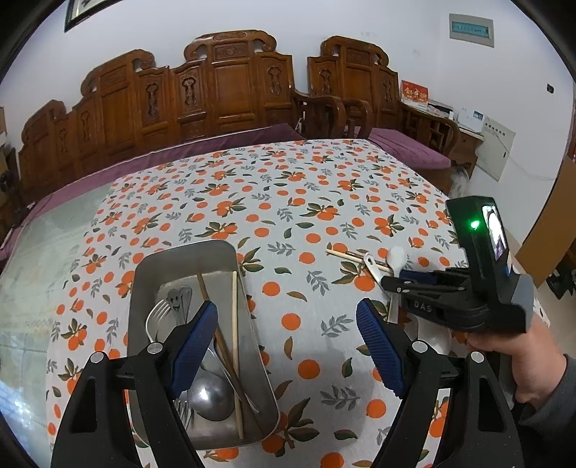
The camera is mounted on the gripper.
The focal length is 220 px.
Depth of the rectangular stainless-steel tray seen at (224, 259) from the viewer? 259 millimeters
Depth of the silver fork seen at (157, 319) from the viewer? 217 millimeters
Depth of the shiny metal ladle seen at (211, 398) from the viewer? 164 millimeters
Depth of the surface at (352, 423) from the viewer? 150 millimeters
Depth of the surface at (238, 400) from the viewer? 167 millimeters
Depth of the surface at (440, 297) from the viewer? 147 millimeters
